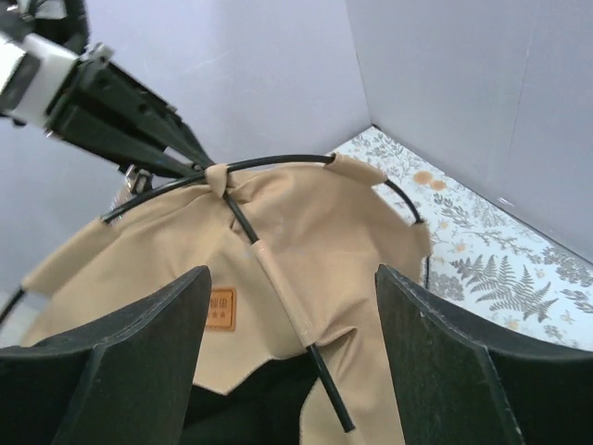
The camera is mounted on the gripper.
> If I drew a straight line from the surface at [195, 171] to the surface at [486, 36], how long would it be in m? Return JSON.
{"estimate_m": 0.469}
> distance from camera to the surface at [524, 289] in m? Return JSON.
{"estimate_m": 0.554}
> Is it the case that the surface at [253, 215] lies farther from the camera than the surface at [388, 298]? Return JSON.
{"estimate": true}
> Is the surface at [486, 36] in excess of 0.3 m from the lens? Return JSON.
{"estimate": true}
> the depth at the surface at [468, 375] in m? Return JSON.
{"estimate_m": 0.070}
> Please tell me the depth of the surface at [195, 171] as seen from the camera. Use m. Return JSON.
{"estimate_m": 0.295}
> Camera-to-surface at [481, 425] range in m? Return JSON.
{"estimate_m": 0.067}
